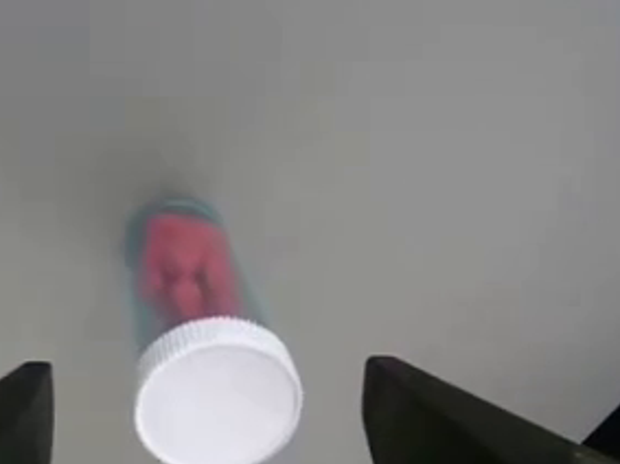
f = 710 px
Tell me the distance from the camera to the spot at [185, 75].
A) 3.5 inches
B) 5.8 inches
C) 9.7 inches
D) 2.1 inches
B) 5.8 inches
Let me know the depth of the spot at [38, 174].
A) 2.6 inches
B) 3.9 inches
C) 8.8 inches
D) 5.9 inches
D) 5.9 inches
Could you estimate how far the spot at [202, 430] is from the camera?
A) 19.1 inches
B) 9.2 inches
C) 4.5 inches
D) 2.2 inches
C) 4.5 inches
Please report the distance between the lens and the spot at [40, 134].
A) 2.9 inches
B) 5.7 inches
B) 5.7 inches
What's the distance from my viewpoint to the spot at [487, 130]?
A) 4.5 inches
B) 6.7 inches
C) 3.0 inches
B) 6.7 inches
